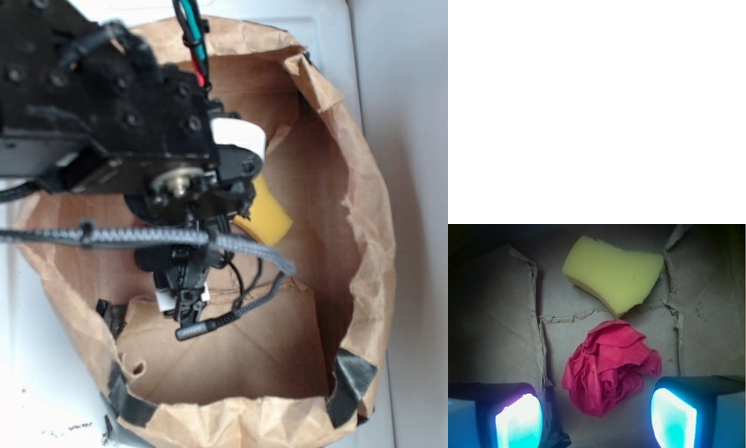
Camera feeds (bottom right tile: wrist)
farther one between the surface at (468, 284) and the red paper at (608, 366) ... the surface at (468, 284)
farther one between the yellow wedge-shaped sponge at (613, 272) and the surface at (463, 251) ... the surface at (463, 251)
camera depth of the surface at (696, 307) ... 4.4 inches
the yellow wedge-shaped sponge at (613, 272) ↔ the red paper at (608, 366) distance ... 2.1 inches
